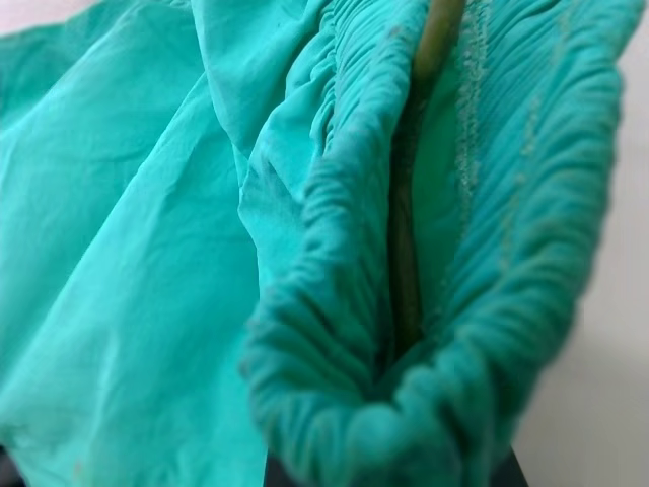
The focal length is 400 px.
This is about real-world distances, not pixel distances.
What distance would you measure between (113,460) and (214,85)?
12.3 cm

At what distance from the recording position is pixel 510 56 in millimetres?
81

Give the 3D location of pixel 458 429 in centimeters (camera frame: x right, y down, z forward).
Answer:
(2.0, 2.6, 5.7)

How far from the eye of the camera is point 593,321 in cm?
13.7

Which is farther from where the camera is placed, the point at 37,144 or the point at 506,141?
the point at 37,144

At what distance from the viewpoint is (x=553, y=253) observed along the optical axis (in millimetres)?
66

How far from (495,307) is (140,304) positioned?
106 mm

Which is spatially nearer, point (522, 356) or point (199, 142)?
point (522, 356)

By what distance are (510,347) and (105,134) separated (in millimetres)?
168

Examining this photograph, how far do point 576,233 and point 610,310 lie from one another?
0.095 metres

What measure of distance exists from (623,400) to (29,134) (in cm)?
24.0

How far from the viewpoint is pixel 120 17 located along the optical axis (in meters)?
0.199

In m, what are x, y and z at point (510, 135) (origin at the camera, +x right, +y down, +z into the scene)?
(0.037, -0.022, 0.078)

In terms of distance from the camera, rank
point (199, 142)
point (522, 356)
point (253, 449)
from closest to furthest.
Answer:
1. point (522, 356)
2. point (253, 449)
3. point (199, 142)

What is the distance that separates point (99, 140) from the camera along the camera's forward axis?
16.3cm

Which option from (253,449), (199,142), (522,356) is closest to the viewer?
(522,356)

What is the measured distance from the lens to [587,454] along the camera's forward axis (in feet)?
0.402

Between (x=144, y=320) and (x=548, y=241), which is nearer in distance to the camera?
(x=548, y=241)

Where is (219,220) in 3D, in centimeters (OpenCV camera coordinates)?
(-3.5, -0.8, 13.9)

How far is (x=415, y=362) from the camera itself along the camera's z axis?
0.075m

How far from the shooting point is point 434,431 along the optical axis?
5.5cm

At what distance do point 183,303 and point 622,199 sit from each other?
165mm

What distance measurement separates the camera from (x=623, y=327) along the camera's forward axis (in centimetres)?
13.5
